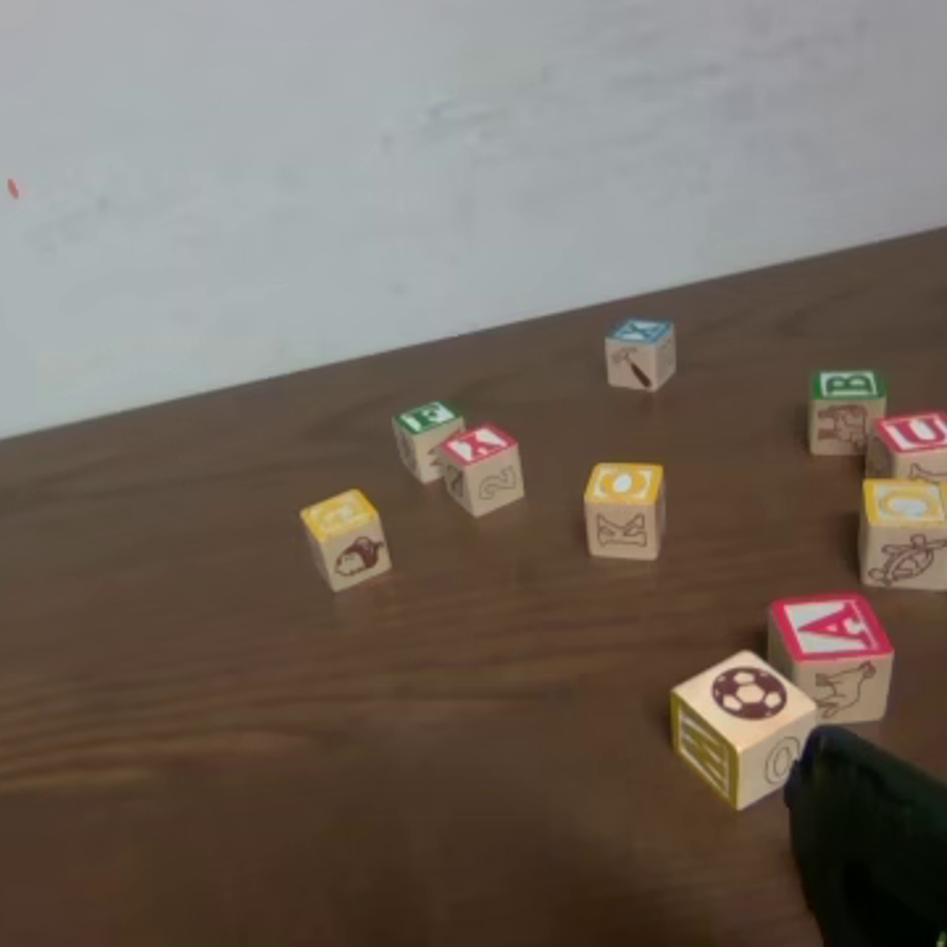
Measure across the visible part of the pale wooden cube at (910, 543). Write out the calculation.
True size ≈ 4.0 cm
Edge pixels: (908, 589), (913, 483)
Apparent size = √((913 − 908)² + (589 − 483)²) = 106 px
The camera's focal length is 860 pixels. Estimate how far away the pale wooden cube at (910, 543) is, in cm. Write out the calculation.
Depth = focal length × true size / apparent size = 860 × 4.0 / 106 = 32.5 cm
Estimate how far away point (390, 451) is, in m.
0.50
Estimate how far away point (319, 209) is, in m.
0.56
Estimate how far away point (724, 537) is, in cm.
36.9
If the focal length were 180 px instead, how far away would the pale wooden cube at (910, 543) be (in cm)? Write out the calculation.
Depth = focal length × true size / apparent size = 180 × 4.0 / 106 = 6.8 cm
